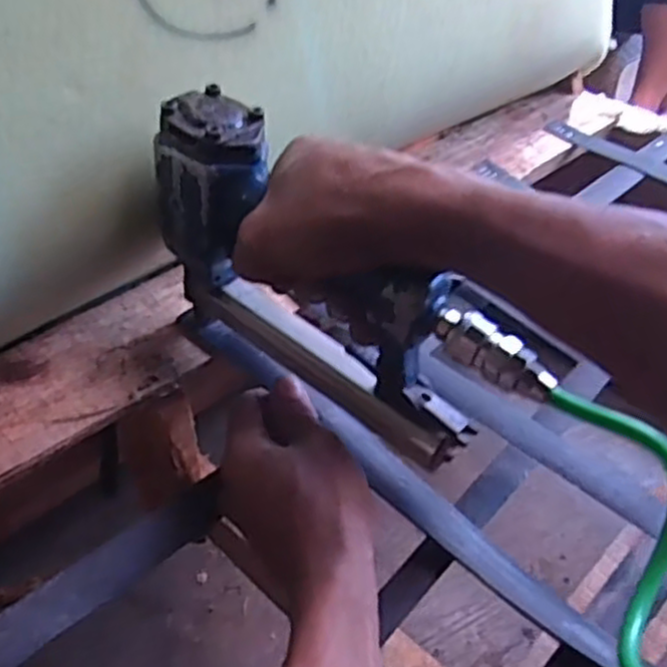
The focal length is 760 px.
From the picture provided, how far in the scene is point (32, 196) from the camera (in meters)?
0.376

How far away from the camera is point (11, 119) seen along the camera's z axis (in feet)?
1.177

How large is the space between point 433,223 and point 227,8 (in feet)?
0.695

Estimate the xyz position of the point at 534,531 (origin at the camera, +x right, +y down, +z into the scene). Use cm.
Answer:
(19.4, 19.1, 74.2)

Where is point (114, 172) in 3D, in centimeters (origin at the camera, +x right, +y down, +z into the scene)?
(-11.6, -8.6, 40.1)

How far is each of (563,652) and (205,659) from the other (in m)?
0.367

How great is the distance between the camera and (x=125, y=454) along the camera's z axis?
578mm

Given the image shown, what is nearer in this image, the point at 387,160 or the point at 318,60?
the point at 387,160

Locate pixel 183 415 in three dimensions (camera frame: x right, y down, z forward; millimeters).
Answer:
(-95, 52, 484)

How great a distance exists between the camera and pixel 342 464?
39.4 cm

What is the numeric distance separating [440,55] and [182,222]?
26.2 centimetres

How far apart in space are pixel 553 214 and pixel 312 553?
19.8 cm

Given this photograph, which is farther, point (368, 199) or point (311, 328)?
point (311, 328)

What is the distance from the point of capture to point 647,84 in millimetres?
1281

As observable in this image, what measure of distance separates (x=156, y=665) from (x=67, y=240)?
0.399m

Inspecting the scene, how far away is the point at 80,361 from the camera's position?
0.452 meters

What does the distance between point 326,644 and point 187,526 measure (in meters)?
0.111

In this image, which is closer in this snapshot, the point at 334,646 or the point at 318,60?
the point at 334,646

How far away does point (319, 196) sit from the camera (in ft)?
1.070

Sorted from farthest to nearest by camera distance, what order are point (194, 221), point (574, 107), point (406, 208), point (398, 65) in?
point (574, 107)
point (398, 65)
point (194, 221)
point (406, 208)

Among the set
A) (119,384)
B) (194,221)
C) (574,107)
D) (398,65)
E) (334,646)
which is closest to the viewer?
(334,646)

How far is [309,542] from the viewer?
1.217ft

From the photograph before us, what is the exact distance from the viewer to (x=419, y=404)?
0.387m
